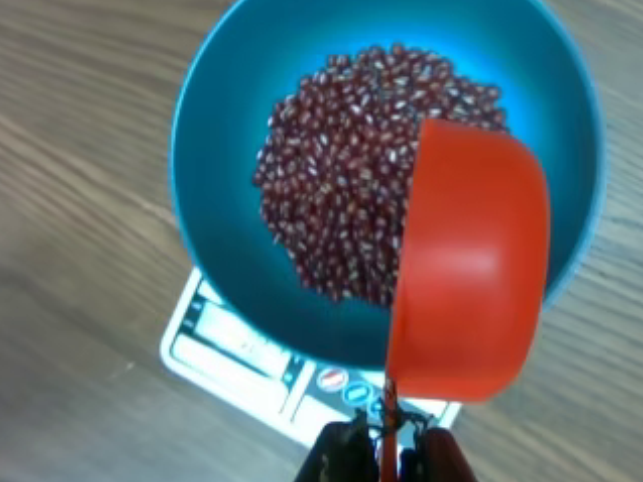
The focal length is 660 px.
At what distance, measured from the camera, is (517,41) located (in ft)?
0.862

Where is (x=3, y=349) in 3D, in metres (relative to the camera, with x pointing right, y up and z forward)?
(-0.176, -0.061, 0.393)

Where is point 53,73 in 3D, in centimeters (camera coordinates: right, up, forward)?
(-15.0, 9.5, 38.9)

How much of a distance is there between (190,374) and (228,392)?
0.074ft

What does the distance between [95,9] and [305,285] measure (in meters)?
0.210

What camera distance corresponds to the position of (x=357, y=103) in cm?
30.2

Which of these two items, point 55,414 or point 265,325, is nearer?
point 265,325

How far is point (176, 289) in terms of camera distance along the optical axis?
372mm

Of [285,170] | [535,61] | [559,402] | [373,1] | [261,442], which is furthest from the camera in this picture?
[261,442]

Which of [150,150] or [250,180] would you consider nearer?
[250,180]

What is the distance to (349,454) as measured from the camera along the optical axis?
0.261ft

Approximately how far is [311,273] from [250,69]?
0.094 meters

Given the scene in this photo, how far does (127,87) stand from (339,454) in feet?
1.110

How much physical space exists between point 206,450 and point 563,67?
10.59 inches

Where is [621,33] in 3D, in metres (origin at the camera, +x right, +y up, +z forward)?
(0.158, 0.110, 0.324)

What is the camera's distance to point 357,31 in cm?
29.9

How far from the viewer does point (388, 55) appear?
30.4 centimetres

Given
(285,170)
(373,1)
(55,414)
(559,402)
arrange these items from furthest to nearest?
(55,414) → (559,402) → (285,170) → (373,1)

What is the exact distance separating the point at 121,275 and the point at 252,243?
11.4cm

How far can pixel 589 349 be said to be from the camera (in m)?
0.326

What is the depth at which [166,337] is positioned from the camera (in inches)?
14.08

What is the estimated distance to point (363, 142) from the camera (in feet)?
0.983
